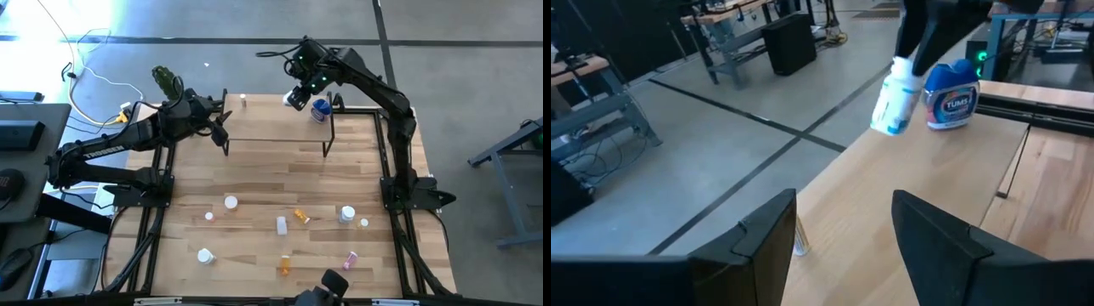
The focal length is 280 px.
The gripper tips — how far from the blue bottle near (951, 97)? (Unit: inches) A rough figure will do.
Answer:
12 inches.
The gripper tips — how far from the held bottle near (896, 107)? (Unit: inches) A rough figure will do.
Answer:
8 inches.
